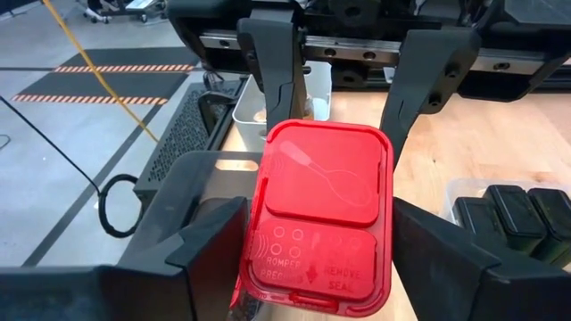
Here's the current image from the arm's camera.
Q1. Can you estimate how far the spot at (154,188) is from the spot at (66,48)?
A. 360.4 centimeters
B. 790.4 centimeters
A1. A.

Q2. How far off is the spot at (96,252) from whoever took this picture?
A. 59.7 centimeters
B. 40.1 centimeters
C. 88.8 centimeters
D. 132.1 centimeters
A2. D.

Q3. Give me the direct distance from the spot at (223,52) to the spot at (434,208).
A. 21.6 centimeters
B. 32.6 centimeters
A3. B.

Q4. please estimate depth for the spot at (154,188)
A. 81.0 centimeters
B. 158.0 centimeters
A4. A.

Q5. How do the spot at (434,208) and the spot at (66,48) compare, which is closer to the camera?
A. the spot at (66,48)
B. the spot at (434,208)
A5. B.

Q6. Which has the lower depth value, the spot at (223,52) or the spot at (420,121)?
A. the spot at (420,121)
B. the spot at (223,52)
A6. B.

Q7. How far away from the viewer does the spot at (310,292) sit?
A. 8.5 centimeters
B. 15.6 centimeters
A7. A.

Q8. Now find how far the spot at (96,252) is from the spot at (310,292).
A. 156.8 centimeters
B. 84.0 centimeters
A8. A.

